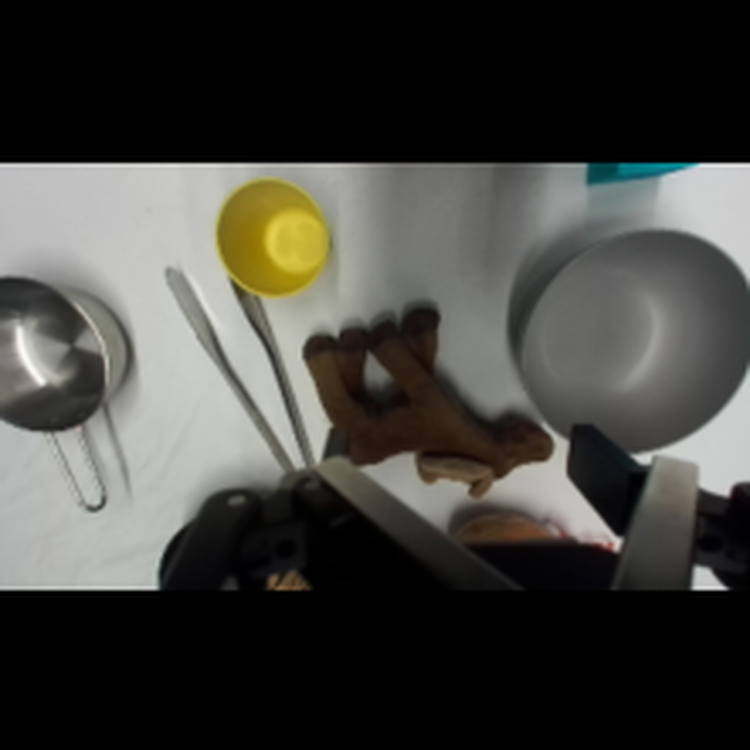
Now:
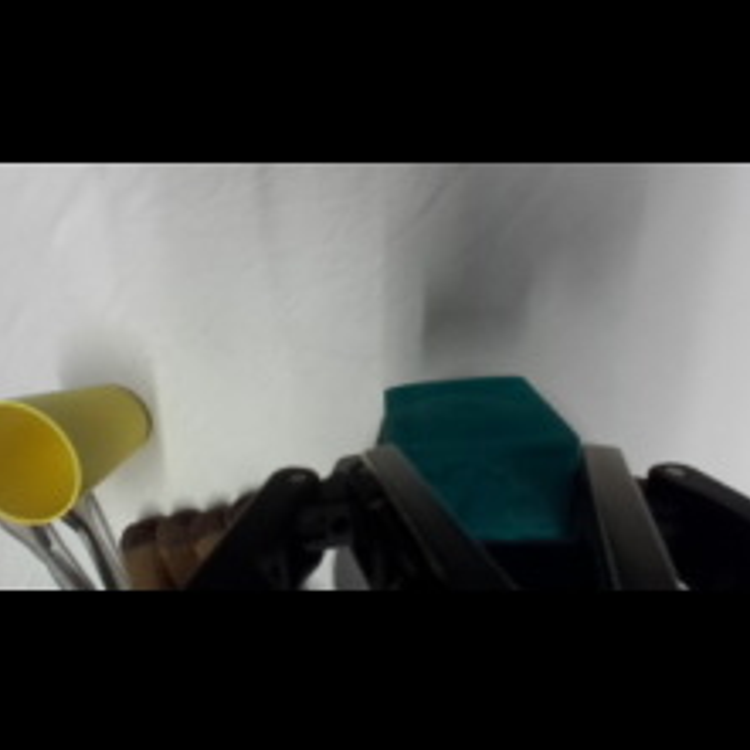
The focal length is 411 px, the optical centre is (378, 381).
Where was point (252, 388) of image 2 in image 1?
[426, 211]
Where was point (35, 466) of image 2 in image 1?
[250, 267]
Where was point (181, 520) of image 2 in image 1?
[353, 332]
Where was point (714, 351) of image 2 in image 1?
out of view
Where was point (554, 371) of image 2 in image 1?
[681, 192]
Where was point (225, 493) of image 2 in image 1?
[391, 311]
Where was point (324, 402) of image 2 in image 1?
[487, 222]
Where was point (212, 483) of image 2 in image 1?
[380, 302]
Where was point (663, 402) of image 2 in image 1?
out of view
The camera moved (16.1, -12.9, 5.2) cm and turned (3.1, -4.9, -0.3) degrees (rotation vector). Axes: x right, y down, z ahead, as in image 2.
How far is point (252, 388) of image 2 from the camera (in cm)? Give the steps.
Same point in image 1: (426, 211)
Lens distortion: small
Without the rotation = (426, 211) rotated by (-3.1, 4.9, 0.3) degrees = (462, 235)
Disparity in x = 462 − 252 = 210 px
Pixels from centre = 462 − 378 = 84 px
Depth = (focal length × move right − pixels from centre × move ahead) ÷ disparity = (411 × 16.1 − 84 × 5.2) ÷ 210 = (6617.1 − 436.8) ÷ 210 = 6180.3 ÷ 210 = 29.4 cm
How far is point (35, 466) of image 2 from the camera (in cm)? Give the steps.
Same point in image 1: (250, 267)
Lens distortion: small
Without the rotation = (250, 267) rotated by (-3.1, 4.9, 0.3) degrees = (290, 292)
Disparity in x = 290 − 35 = 255 px
Pixels from centre = 290 − 378 = -88 px
Depth = (focal length × move right − pixels from centre × move ahead) ÷ disparity = (411 × 16.1 − (-88) × 5.2) ÷ 255 = (6617.1 − (-457.6)) ÷ 255 = 7074.7 ÷ 255 = 27.7 cm
